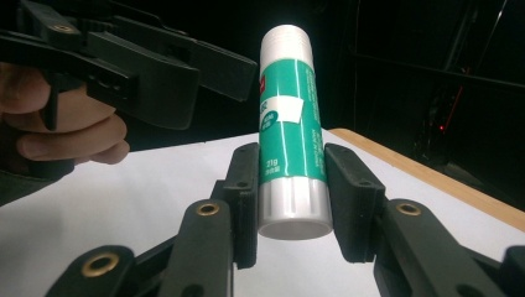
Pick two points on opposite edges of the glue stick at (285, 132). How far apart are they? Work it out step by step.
Physical size ≈ 2.1 cm
Endpoints: (259, 132), (321, 132)
Size in the image = 321 − 259 = 62 px
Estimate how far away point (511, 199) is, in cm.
146.8
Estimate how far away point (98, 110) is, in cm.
15.2
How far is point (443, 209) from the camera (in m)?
0.346
